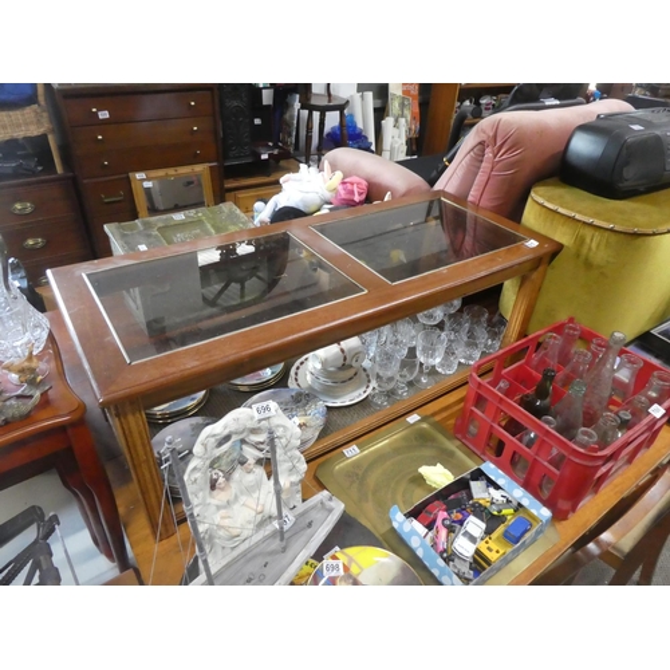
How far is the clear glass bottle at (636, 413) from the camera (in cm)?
94.3
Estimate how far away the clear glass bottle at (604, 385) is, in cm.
98.4
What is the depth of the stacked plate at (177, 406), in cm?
103.3
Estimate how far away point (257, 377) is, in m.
1.133
